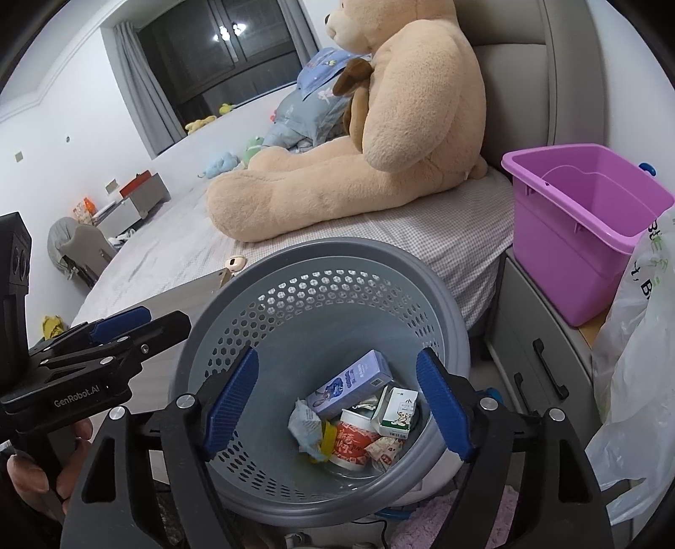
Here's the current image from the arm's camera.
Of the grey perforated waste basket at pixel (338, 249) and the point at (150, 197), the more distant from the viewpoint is the point at (150, 197).
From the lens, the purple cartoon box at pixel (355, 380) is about 34.7 centimetres away.
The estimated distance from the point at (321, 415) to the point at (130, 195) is 179.5 centimetres.
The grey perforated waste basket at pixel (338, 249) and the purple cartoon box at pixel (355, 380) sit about 19.0 centimetres from each other.
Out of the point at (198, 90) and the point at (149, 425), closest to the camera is the point at (149, 425).
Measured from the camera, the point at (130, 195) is 124.2 centimetres away.
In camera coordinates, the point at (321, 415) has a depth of 36.1 centimetres.
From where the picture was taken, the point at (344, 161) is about 49.7 centimetres away.
